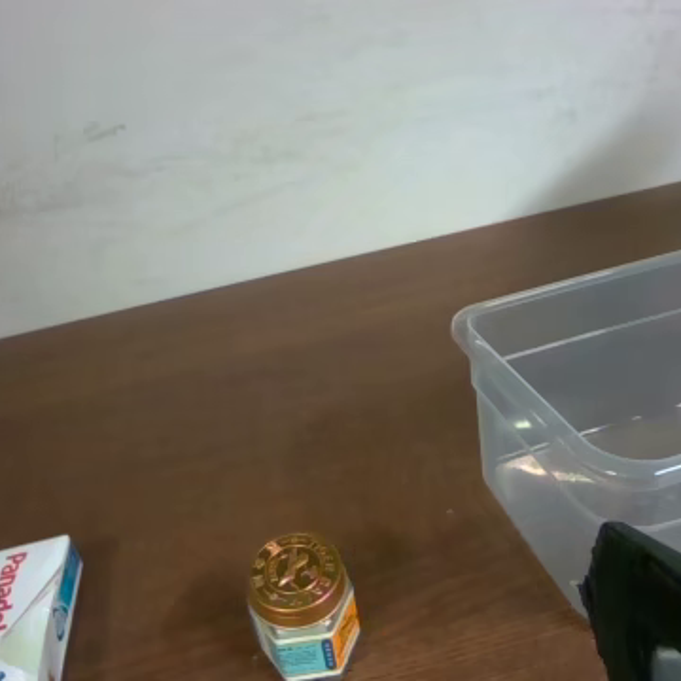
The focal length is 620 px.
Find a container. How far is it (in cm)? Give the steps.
Pixel: (301, 589)
Opposite edges: (253, 617), (353, 598)
Size in pixels = √((353 − 253)² + (617 − 598)²) = 102 px
Actual size ≈ 4.0 cm
Depth = focal length × actual size ÷ size in pixels = 620 × 4.0 ÷ 102 = 24.3 cm
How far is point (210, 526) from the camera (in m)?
0.341
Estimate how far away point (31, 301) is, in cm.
60.4
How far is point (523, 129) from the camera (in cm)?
61.6
